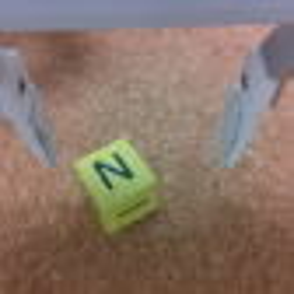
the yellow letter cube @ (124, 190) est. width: 3.4 centimeters.
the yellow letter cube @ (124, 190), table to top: 3.4 centimeters.
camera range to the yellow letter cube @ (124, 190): 19.5 centimeters.
